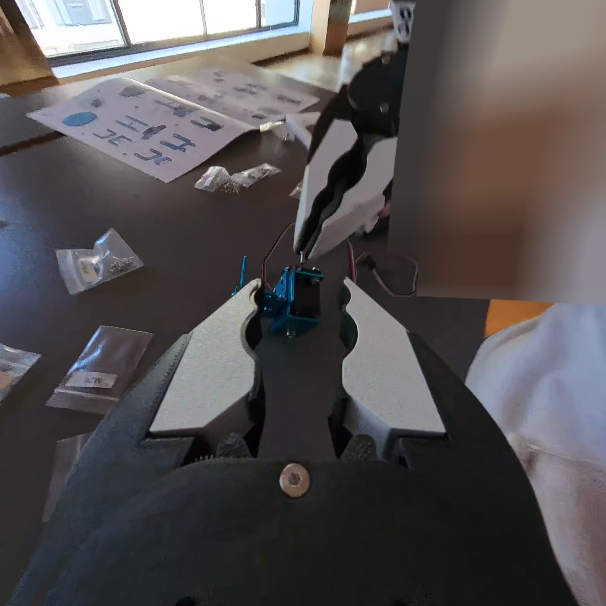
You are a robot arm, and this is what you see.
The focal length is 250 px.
closest to lens, the point at (x=322, y=366) or the point at (x=252, y=45) = point at (x=322, y=366)
closest to lens, the point at (x=115, y=436) or the point at (x=243, y=69) = point at (x=115, y=436)
closest to lens, the point at (x=116, y=14) or the point at (x=35, y=157) = point at (x=35, y=157)
depth to the point at (x=143, y=392) (centimeters) = 7.2
true distance the point at (x=322, y=366) to the point at (x=143, y=392) (centimeters) = 14.4
3D distance between the point at (x=35, y=157) and the point at (x=243, y=69) (centimeters) = 51.5
range the point at (x=116, y=14) to the point at (x=252, y=45) (centimeters) = 189.5
